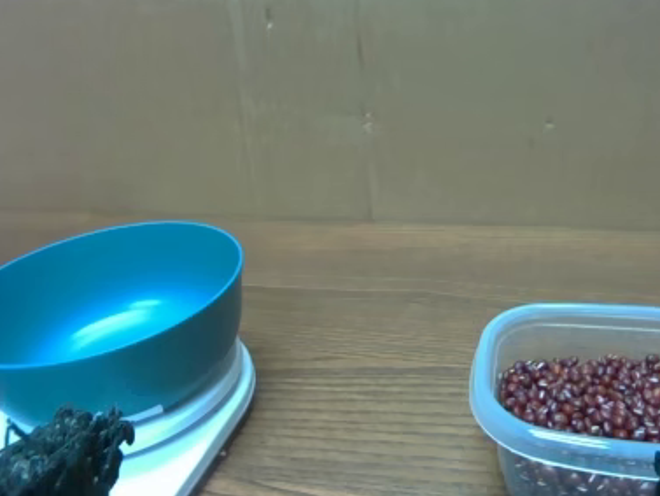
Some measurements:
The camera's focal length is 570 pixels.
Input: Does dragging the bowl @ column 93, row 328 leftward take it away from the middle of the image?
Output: yes
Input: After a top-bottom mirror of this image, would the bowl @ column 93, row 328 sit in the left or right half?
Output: left
